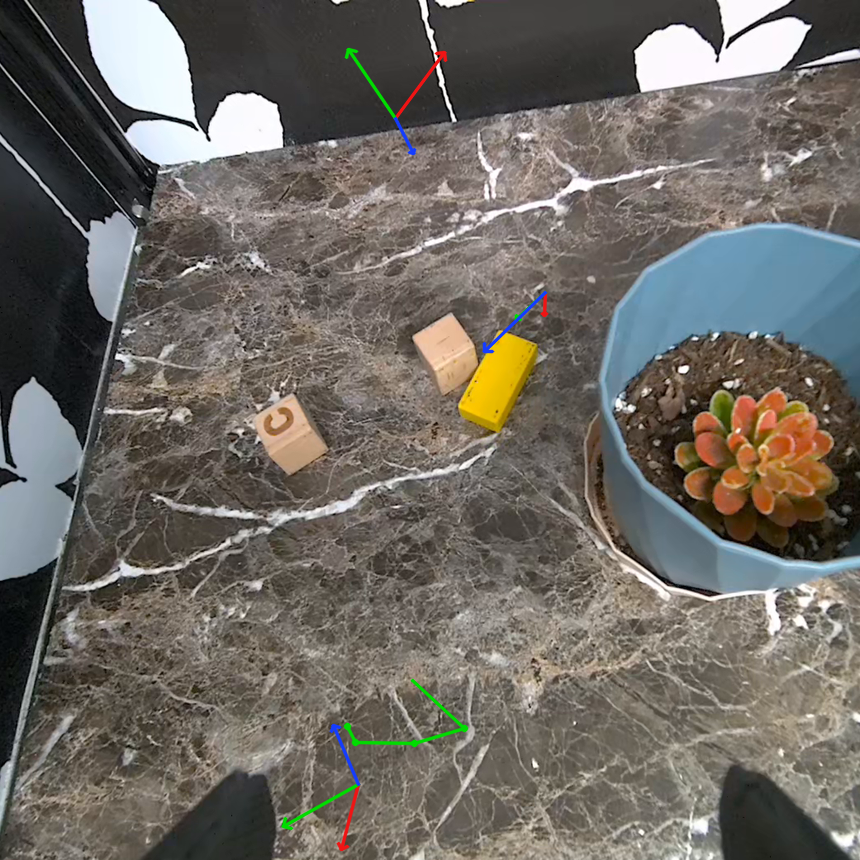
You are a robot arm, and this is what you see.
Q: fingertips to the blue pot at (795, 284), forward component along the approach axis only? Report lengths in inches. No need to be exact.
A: 8 inches
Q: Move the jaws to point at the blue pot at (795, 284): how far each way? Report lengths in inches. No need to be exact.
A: right by 5 inches, up by 2 inches
